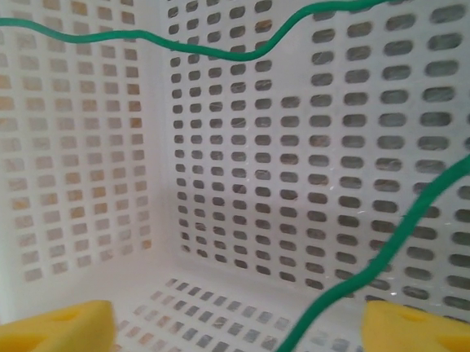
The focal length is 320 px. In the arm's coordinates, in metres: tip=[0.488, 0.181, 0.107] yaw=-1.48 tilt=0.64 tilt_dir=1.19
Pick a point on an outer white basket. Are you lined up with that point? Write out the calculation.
Outer white basket: pixel (74, 163)
Where the gripper would land if it went straight down: (329, 239)
Error right in the picture ≈ -0.133 m
Error up in the picture ≈ 0.038 m
Picture right, in the arm's axes = (cos(yaw), sin(yaw)) = (cos(-1.48), sin(-1.48)) = (0.091, -0.996)
Picture up, in the arm's axes = (-sin(yaw), cos(yaw)) = (0.996, 0.091)
Move = error right × picture right + error up × picture up = -0.133 × (0.091, -0.996) + 0.038 × (0.996, 0.091) = (0.026, 0.136) m
Goal = tip + move = (0.488, 0.181) + (0.026, 0.136) = (0.514, 0.317) m
Distance to move = √(0.026² + 0.136²) = 0.138 m
Lined up (within 0.02 m)? 0.138 ≥ 0.02, so no
